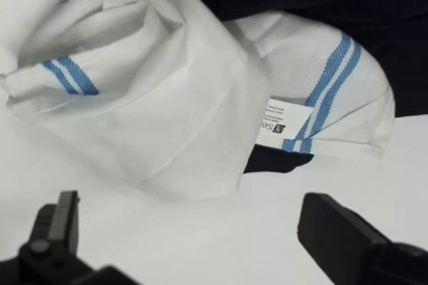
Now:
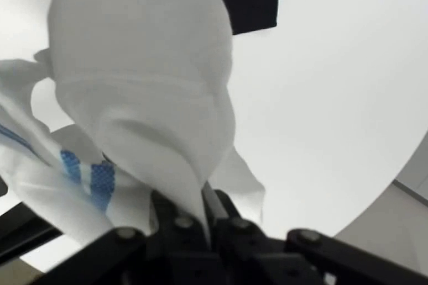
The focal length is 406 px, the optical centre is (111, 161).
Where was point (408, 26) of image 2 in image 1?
out of view
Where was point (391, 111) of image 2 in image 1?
out of view
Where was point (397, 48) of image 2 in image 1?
out of view
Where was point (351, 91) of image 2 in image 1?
out of view
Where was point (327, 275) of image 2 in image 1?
on the gripper
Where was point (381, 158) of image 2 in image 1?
out of view
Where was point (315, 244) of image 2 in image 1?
on the gripper
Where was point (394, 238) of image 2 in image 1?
out of view
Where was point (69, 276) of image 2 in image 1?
on the gripper
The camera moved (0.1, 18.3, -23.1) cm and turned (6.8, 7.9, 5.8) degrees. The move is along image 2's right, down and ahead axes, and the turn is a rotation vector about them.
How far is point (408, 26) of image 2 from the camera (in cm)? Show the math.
Same point in image 1: out of view, so can't triangulate
Depth by eye ≈ 69.4 cm
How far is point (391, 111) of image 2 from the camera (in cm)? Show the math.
Same point in image 1: out of view, so can't triangulate
Depth by eye ≈ 77.7 cm
